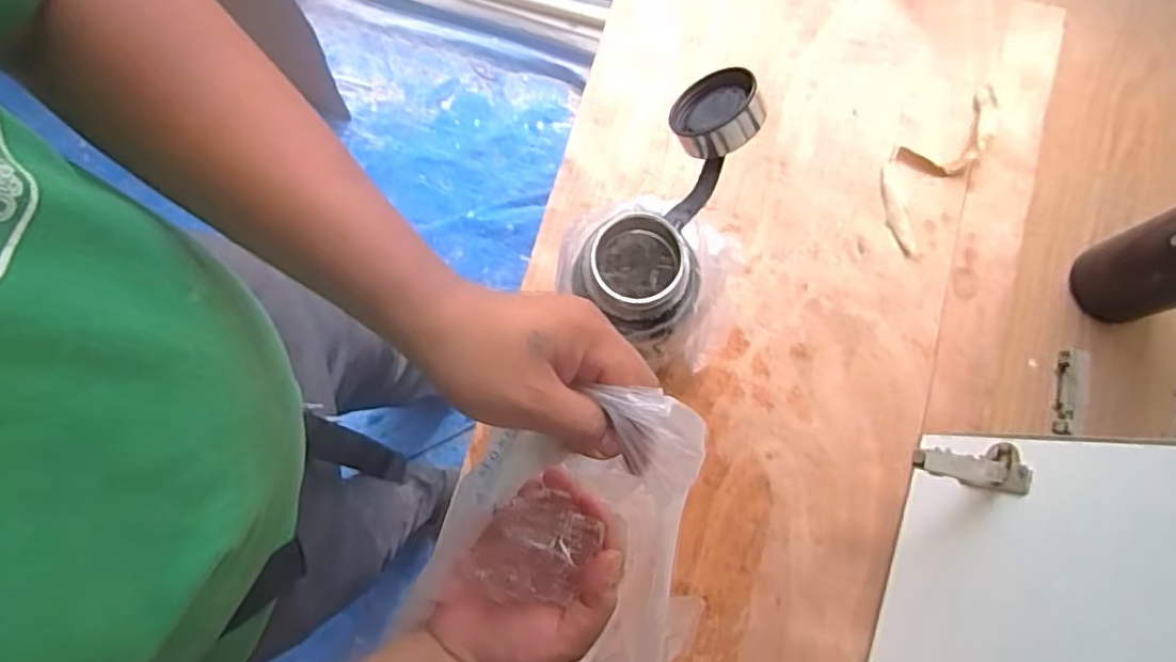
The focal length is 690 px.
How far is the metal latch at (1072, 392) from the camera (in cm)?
54.3
